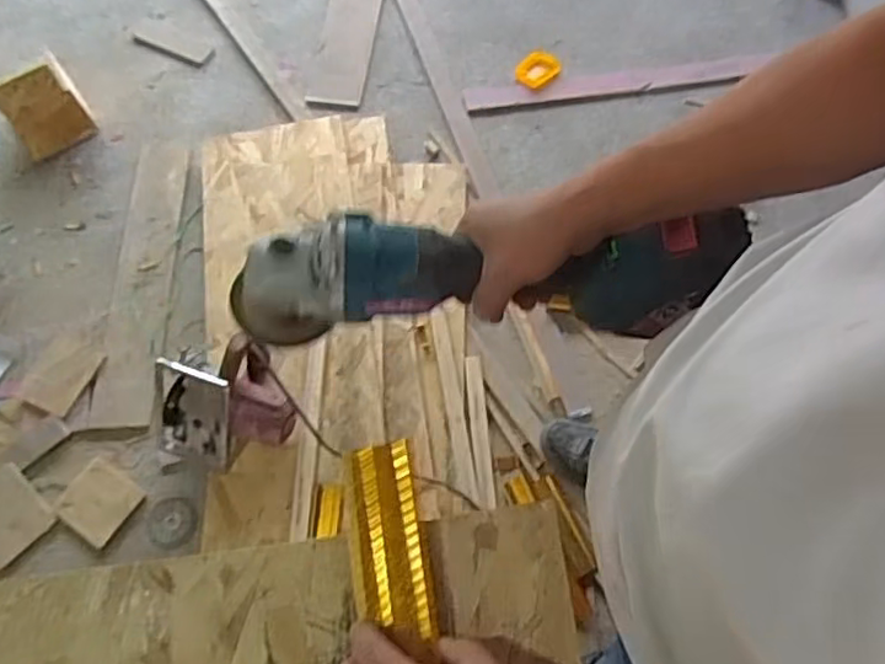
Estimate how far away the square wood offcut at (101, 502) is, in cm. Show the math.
Edge pixels: (125, 470), (74, 532)
Real size: about 14.2 cm
Apparent size = sqrt((125 - 74)^2 + (532 - 470)^2) = 80 px
Focal length: about 730 px
Depth = focal length * real size / apparent size = 730 * 14.2 / 80 = 129.6 cm
